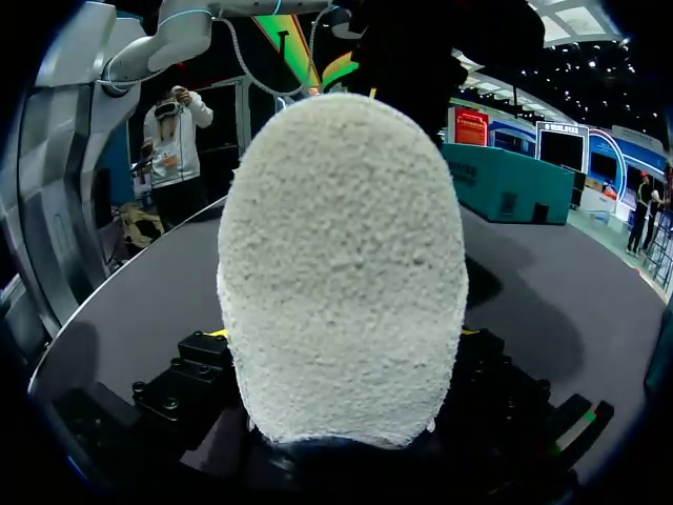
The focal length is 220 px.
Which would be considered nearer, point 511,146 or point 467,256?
point 467,256

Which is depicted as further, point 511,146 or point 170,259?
point 511,146

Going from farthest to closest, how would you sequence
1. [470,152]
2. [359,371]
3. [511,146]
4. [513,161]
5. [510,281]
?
1. [511,146]
2. [470,152]
3. [513,161]
4. [510,281]
5. [359,371]

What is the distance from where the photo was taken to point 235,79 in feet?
11.084

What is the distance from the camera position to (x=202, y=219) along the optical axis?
408 mm

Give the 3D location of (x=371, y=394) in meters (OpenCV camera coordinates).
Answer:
(0.007, 0.037, 0.045)

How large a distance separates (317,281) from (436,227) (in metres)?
0.030

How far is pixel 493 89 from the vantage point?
475.9cm

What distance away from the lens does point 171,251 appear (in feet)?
0.884

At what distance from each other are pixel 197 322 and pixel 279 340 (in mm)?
152

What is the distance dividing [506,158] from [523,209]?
0.386 ft

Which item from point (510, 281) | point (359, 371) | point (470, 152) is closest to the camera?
point (359, 371)

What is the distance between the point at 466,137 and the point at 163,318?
7399 millimetres

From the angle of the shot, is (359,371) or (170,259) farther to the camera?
(170,259)

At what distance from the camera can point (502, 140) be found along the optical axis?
4.679 meters

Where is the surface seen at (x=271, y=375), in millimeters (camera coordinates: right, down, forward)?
(-18, 34, 47)

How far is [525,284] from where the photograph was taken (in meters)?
0.179

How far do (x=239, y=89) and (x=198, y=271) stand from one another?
16.248 ft

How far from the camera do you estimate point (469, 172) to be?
1.366ft

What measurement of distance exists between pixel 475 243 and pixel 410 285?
286mm

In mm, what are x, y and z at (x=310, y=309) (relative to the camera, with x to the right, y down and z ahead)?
(-7, 15, 47)

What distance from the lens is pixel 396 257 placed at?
48mm

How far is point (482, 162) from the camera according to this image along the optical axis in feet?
1.188
